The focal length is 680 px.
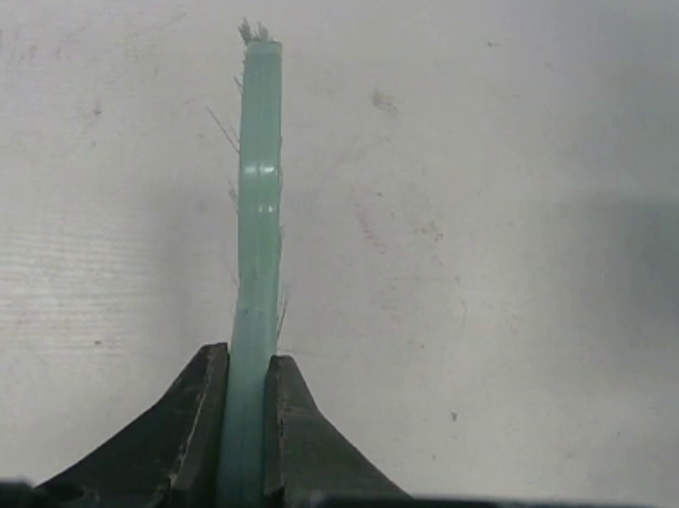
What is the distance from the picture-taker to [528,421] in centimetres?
48.1

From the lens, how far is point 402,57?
49.4 cm

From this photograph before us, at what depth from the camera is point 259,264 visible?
0.547 ft

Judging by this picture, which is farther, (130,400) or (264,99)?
(130,400)

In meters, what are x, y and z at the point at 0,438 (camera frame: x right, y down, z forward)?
(-0.197, 0.107, 0.371)

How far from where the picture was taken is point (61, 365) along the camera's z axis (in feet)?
1.274

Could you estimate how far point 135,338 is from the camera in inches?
15.93

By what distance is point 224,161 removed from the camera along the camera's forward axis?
44.1cm

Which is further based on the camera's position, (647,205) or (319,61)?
(647,205)

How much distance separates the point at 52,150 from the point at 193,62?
10.8 centimetres

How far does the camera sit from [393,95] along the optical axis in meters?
0.487

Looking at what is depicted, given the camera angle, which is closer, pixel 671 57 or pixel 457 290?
pixel 457 290

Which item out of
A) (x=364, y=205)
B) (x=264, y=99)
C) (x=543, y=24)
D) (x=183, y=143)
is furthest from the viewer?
(x=543, y=24)

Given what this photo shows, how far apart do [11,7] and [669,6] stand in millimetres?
499

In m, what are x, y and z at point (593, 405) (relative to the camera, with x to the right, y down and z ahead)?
(0.182, 0.109, 0.500)

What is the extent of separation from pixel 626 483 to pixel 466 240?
0.691ft

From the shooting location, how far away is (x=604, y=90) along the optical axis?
545 millimetres

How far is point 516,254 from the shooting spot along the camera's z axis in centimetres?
49.9

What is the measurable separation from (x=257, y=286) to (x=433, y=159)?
34.7cm

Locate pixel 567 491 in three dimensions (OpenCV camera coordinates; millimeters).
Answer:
(159, 167, 482)

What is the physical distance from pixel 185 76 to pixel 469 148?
8.10 inches

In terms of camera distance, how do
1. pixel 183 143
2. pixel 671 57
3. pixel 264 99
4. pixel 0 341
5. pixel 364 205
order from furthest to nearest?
pixel 671 57, pixel 364 205, pixel 183 143, pixel 0 341, pixel 264 99

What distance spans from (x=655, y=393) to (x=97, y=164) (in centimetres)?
42.9
